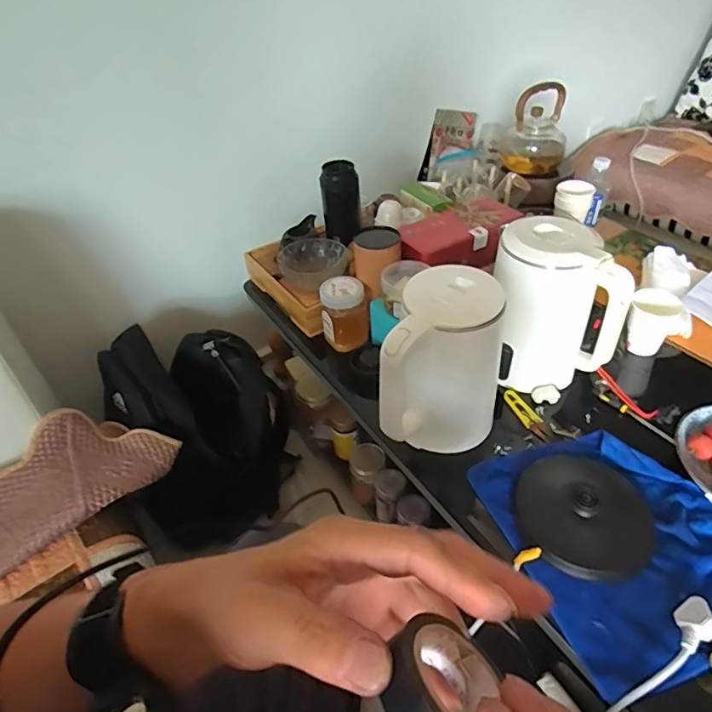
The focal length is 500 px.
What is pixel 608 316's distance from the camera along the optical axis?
609 mm

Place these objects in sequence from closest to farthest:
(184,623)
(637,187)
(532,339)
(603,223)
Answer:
(184,623) → (532,339) → (603,223) → (637,187)

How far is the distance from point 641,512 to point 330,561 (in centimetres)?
49.5

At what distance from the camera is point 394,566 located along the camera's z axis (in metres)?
0.220

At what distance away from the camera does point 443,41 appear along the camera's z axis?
1173mm

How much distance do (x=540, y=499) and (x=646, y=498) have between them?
13.4 centimetres

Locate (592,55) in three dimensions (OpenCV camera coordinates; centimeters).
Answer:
(72.8, -92.3, 148.4)

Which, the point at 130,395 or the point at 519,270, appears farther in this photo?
the point at 130,395

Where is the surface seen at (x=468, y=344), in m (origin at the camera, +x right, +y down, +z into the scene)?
(0.128, -0.014, 0.560)

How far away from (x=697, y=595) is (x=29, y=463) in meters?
0.847

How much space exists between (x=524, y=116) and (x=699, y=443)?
0.730 meters

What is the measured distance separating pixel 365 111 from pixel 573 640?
1028 mm

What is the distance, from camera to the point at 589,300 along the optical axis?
637 mm

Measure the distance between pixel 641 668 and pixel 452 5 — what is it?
1.275 m

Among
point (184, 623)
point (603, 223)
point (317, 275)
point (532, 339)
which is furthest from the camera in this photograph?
point (603, 223)

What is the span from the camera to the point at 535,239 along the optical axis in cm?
63.5

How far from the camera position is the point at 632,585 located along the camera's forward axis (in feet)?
1.688

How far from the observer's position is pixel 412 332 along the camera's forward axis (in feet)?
1.726

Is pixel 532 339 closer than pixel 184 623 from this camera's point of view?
No

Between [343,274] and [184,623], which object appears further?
[343,274]

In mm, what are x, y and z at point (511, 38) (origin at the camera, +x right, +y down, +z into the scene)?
(422, -856, 1309)

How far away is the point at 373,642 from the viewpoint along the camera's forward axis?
0.190 meters

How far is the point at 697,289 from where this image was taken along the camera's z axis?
2.744 feet
